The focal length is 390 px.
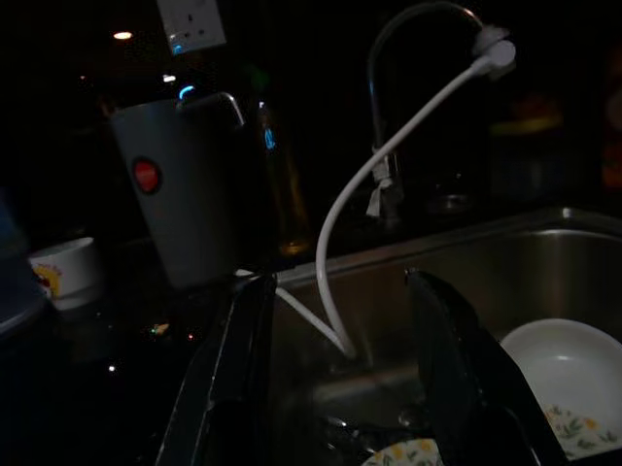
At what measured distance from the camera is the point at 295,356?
1.791 ft

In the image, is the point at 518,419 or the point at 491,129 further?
the point at 491,129

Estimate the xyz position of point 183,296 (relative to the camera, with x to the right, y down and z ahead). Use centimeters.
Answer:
(-16.6, 8.9, 50.4)

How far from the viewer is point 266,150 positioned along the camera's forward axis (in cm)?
54.7

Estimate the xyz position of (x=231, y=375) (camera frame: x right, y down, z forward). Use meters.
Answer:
(-0.014, 0.025, 0.067)

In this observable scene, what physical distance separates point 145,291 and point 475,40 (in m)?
0.547

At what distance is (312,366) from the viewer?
559 mm

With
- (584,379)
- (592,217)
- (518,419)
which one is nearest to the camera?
(518,419)

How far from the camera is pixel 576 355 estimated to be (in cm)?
46.9

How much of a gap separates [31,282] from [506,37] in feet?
2.295

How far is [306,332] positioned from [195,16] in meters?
0.477

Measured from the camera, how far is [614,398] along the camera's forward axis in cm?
42.2

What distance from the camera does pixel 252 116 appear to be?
54.7 cm

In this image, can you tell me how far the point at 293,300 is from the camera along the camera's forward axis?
20.98 inches

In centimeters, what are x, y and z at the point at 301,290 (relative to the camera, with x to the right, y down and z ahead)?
(-1.4, 8.8, 54.4)

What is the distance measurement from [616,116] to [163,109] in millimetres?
604

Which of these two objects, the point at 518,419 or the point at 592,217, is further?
the point at 592,217

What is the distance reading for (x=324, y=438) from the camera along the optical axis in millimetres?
511

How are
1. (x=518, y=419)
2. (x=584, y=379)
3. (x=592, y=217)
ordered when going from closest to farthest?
(x=518, y=419) < (x=584, y=379) < (x=592, y=217)

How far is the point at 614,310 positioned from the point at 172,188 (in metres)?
0.577

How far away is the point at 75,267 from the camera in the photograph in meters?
0.524

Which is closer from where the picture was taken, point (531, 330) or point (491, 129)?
point (531, 330)

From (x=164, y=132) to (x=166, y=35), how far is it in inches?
7.52
